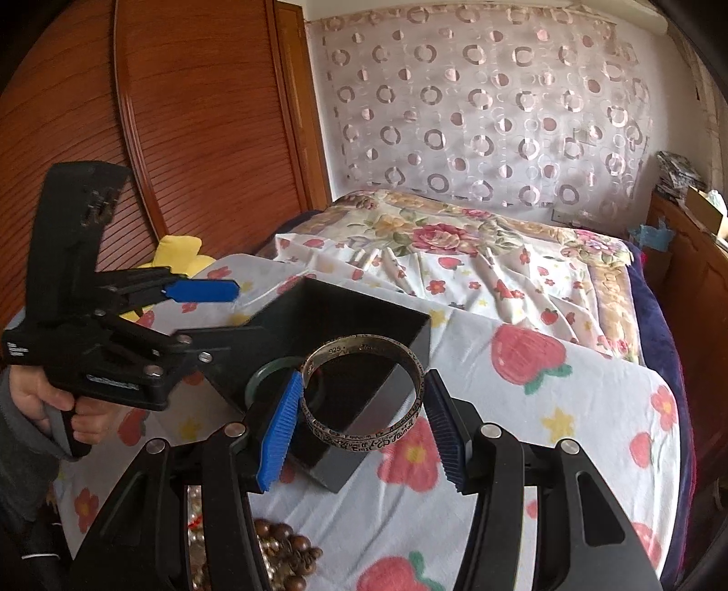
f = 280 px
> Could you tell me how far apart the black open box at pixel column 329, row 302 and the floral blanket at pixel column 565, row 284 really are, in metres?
0.78 m
